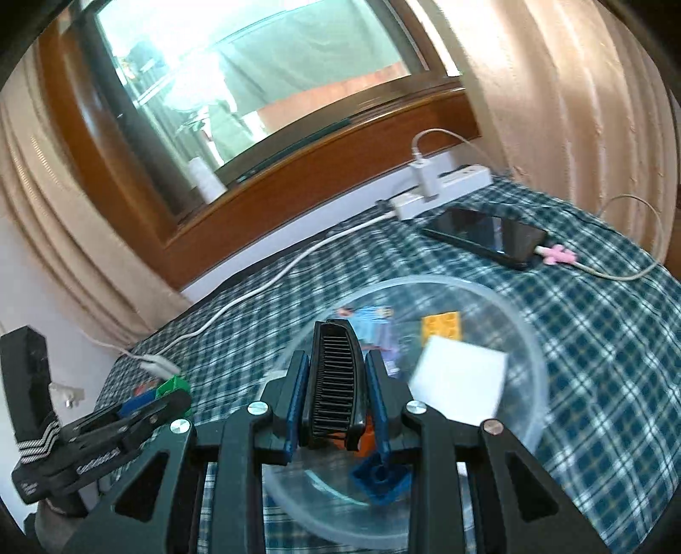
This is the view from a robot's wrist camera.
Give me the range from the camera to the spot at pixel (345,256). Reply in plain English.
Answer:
Around 0.402 m.
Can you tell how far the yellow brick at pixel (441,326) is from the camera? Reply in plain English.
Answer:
Depth: 0.198 m.
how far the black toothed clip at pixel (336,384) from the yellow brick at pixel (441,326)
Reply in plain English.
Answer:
The distance is about 0.122 m.
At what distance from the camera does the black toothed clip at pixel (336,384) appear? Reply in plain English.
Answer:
The camera is 0.111 m from the black toothed clip at pixel (336,384).
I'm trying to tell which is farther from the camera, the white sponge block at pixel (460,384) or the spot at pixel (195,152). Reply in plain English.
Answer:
The spot at pixel (195,152).
